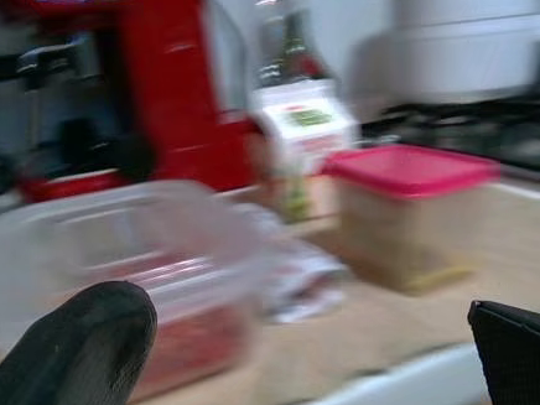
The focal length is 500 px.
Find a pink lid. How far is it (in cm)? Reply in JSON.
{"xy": [442, 170], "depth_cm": 27.5}
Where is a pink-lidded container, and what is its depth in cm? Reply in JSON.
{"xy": [413, 201], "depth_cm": 25.9}
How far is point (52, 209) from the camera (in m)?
0.317
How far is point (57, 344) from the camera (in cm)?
6.8
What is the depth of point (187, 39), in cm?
48.2
